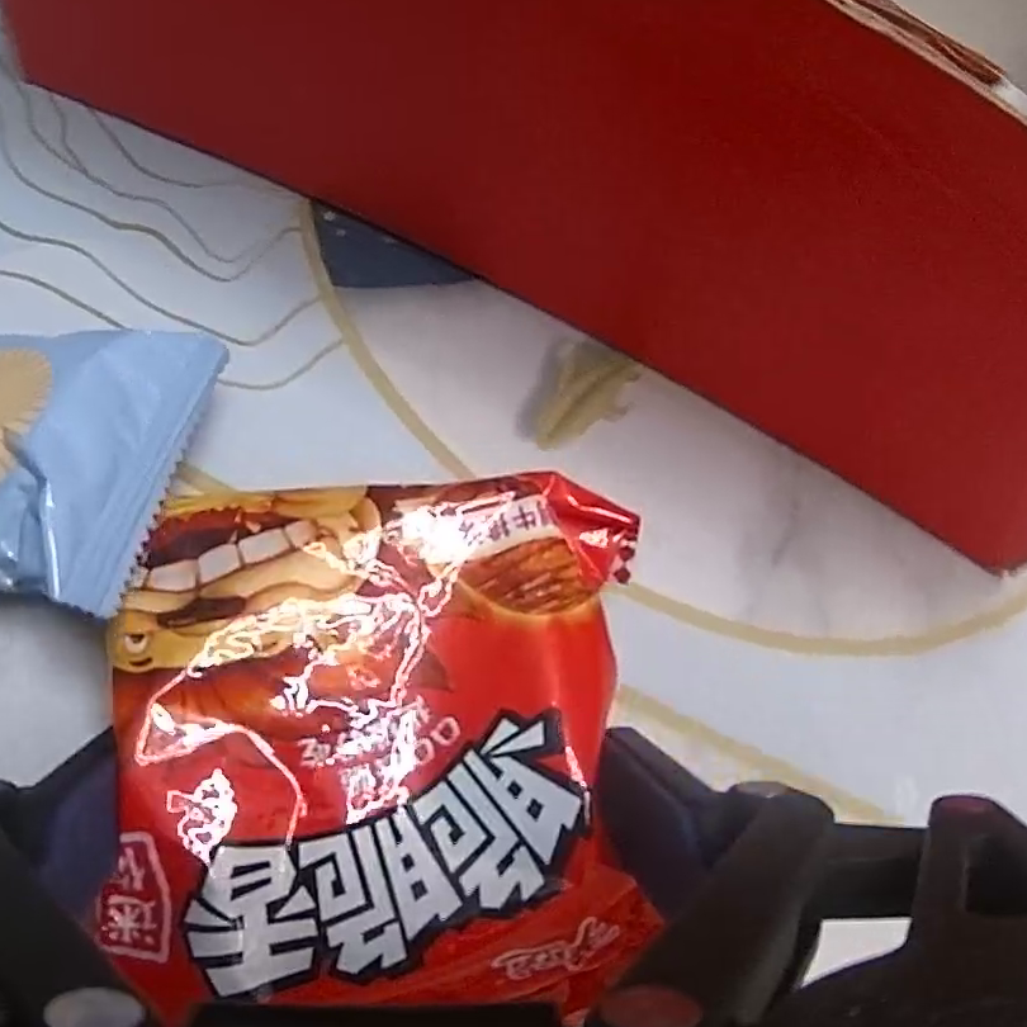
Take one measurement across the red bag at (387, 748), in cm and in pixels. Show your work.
Real size ≈ 6.8 cm
Opposite edges: (115, 747), (603, 749)
Size in the image = √((603 - 115)² + (749 - 747)²) = 488 px
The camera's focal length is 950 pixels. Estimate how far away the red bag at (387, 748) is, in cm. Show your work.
Depth = focal length · real size / size in the image = 950 · 6.8 / 488 = 13.2 cm
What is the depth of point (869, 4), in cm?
17.1
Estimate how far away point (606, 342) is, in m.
0.202
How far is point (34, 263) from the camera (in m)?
0.202
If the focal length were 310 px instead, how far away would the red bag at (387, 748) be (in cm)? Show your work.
Depth = focal length · real size / size in the image = 310 · 6.8 / 488 = 4.3 cm
